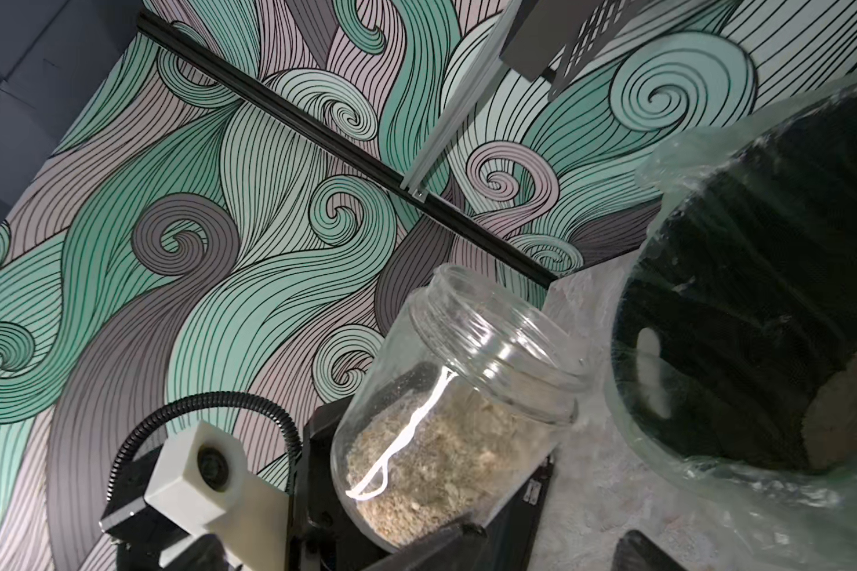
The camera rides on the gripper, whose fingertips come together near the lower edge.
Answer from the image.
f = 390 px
I want to know how far the oatmeal @ 421,463 is from the camera.
6 in
So if I just push forward from here, do I pass within 2 in of the oatmeal @ 421,463?
yes
